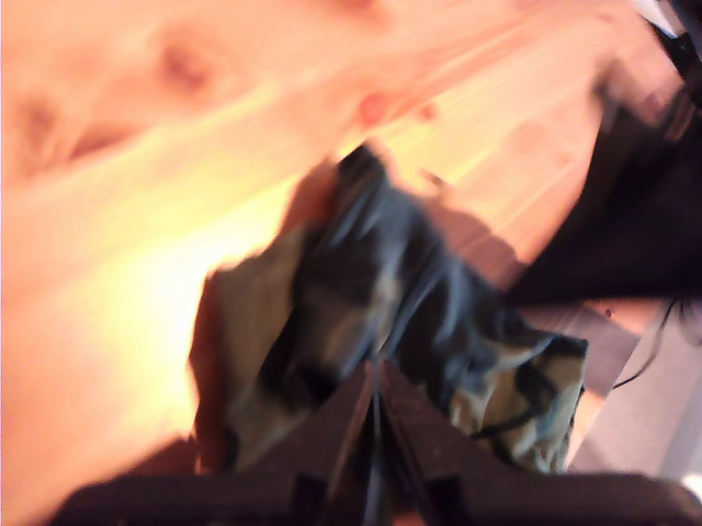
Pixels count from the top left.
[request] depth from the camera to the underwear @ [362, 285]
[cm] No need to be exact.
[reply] about 22 cm
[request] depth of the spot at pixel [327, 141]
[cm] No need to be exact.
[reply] about 27 cm
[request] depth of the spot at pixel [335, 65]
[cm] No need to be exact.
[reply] about 29 cm
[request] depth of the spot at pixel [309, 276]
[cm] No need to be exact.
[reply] about 22 cm
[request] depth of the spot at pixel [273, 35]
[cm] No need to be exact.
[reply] about 27 cm
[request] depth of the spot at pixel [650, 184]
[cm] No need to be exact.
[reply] about 18 cm
